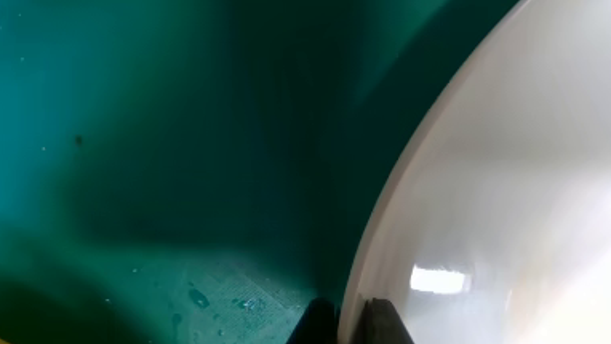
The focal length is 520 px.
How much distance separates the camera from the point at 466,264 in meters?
0.09

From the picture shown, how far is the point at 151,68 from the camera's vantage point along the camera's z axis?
0.278 ft

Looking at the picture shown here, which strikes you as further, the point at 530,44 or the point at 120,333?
the point at 120,333

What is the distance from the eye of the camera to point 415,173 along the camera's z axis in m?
0.09

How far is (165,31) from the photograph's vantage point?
0.269 ft

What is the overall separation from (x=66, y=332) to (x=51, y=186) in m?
0.03

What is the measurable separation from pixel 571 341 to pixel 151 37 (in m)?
0.10

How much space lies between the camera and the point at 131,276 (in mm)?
100

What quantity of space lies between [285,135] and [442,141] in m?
0.03

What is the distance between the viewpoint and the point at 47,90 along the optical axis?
0.09 metres

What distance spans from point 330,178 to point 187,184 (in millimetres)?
25

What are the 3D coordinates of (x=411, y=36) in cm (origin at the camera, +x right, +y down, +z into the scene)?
(1.7, -2.2, 8.0)

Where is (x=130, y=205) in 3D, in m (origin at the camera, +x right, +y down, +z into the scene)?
(-0.031, 0.006, 0.095)

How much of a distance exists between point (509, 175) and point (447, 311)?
29 millimetres

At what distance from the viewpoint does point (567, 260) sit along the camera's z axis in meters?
0.09

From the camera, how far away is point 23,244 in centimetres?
9.9

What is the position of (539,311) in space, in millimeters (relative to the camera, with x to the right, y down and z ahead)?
(45, 27, 97)

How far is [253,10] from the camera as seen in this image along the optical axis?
0.08 metres

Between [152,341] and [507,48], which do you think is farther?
[152,341]

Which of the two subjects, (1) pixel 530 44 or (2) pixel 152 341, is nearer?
(1) pixel 530 44

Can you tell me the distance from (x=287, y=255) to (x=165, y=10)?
4.7cm
